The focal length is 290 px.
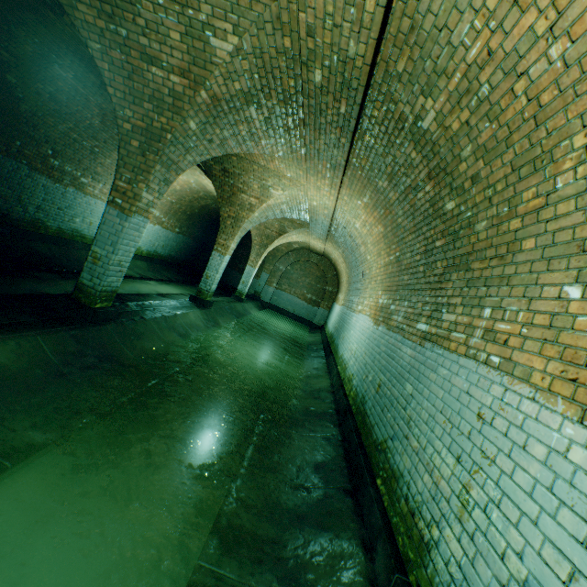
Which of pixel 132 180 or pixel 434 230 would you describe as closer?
pixel 434 230

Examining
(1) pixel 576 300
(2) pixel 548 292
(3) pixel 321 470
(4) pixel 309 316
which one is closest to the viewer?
(1) pixel 576 300

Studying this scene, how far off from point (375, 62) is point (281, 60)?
1196 mm

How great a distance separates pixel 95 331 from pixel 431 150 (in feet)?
17.4

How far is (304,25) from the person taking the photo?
2916 millimetres

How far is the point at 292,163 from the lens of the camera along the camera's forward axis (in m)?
6.59

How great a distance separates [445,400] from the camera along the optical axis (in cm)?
263

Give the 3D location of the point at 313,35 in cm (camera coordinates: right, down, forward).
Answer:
(20, -263, 298)

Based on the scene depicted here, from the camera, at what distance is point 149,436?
11.5 feet

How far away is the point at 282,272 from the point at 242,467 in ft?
54.3

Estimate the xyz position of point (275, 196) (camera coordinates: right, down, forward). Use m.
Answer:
(-0.52, -2.82, 8.54)

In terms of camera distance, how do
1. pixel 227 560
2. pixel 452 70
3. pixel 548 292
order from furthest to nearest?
pixel 452 70 > pixel 227 560 > pixel 548 292

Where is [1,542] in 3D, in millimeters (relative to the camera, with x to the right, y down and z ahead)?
(-1934, 1649, 1943)

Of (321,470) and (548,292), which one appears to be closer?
(548,292)

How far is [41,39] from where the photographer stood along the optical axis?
565cm

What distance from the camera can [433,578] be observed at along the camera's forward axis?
1940mm

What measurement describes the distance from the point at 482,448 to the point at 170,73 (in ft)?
17.3

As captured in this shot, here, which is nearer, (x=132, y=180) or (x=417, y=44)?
(x=417, y=44)

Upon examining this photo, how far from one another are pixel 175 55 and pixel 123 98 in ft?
3.74

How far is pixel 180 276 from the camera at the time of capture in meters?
16.6

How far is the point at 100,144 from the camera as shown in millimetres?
8898

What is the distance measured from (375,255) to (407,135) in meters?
4.03

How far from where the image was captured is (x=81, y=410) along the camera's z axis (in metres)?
3.23
